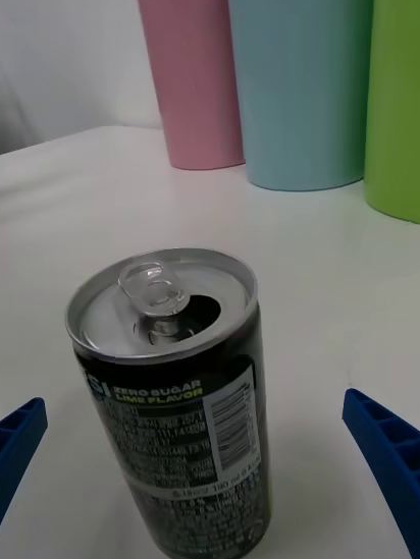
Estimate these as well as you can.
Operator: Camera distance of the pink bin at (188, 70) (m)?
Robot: 0.499 metres.
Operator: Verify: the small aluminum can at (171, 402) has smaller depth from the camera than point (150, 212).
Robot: Yep.
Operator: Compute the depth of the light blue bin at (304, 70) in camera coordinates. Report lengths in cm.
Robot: 38.5 centimetres.
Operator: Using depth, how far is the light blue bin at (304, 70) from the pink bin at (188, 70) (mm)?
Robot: 173 millimetres.
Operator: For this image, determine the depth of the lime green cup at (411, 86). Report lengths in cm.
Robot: 30.9 centimetres.
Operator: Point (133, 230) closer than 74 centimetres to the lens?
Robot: Yep.
